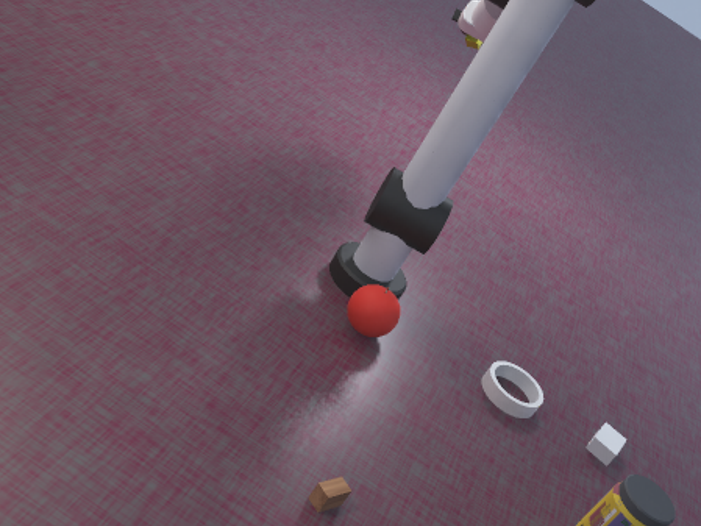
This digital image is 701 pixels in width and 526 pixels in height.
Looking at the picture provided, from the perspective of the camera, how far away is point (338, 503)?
39.18 inches

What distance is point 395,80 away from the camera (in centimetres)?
214.8

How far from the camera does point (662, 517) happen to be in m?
1.014

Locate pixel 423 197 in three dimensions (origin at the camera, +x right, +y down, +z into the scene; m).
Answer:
(0.100, -0.089, 1.269)

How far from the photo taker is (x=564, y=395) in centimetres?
141.6

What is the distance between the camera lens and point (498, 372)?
1.362 meters

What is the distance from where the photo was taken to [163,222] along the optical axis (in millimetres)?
1268

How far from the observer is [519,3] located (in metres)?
1.130

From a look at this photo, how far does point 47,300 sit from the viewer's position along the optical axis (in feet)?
3.427

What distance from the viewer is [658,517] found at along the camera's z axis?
1.009m
